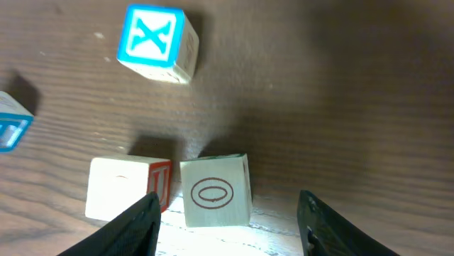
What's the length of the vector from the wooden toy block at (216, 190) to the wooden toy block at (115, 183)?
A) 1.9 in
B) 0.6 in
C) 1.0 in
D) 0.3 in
A) 1.9 in
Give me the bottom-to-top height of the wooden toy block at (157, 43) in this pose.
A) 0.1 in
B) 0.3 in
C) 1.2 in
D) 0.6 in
C) 1.2 in
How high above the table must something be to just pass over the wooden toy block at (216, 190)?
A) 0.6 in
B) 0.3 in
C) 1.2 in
C) 1.2 in
